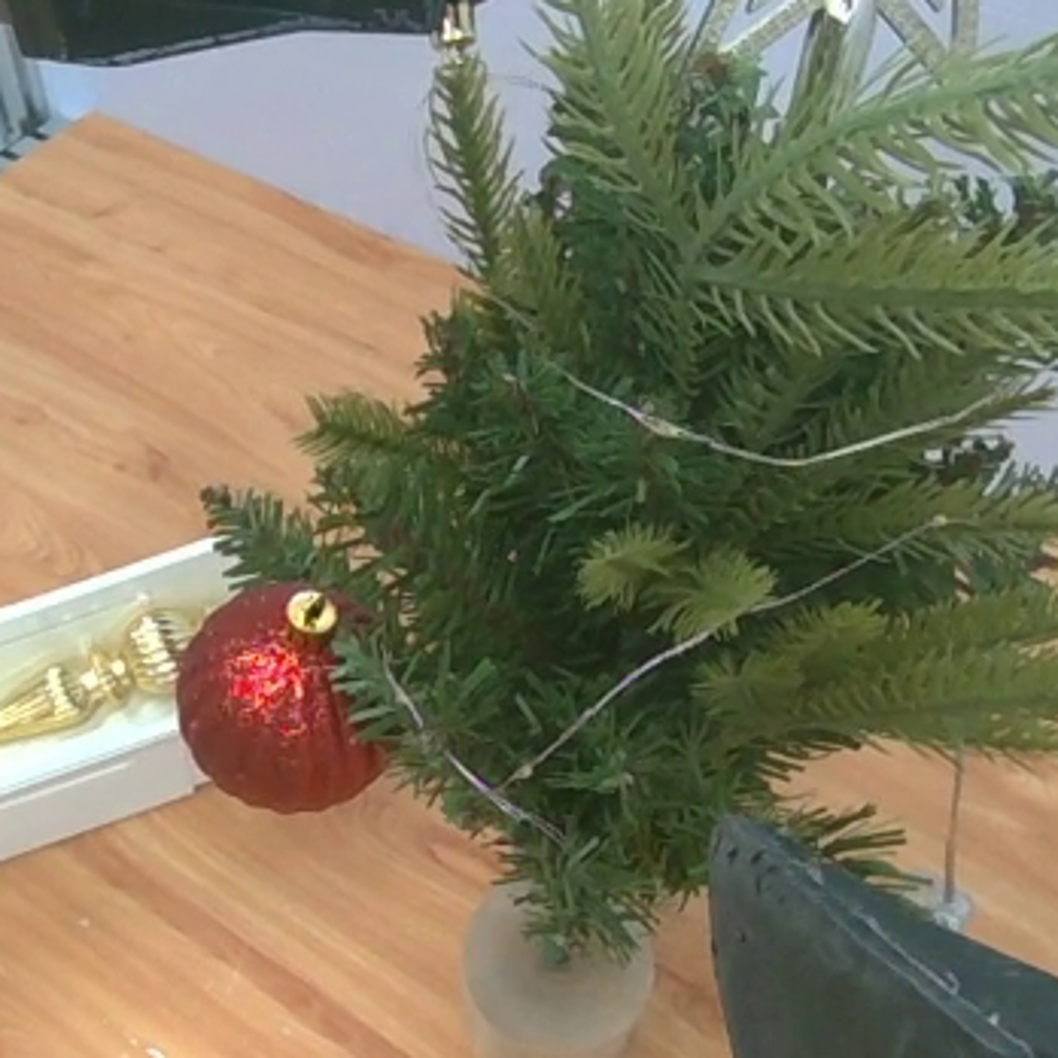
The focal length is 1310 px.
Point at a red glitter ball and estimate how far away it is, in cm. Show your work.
Location: (281, 752)
Edges: (246, 593), (298, 808)
Size in the image = sqrt((298 - 246)^2 + (808 - 593)^2) = 221 px
Actual size: about 5.4 cm
Distance = focal length * actual size / size in the image = 1310 * 5.4 / 221 = 32.0 cm
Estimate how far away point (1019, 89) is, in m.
0.157
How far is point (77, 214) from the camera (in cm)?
87.8
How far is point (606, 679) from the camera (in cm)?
28.7
